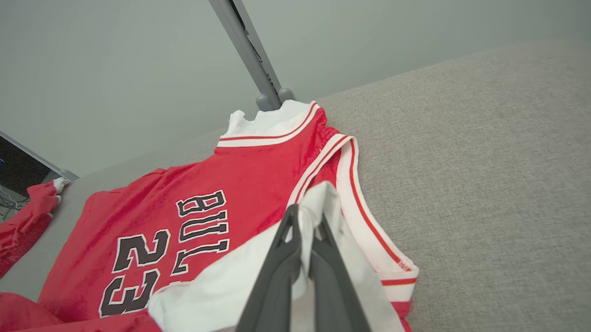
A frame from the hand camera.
- Who is nearer to the camera, the spot at (408,279) or the spot at (84,234)? Tell me briefly.
- The spot at (408,279), by the look of it.
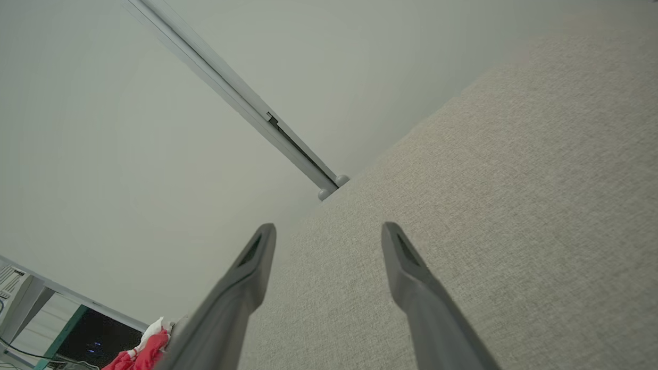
- Who is nearer to the camera, the garment at pixel (139,359) or the spot at (465,107)? Tell me briefly.
- The spot at (465,107), by the look of it.
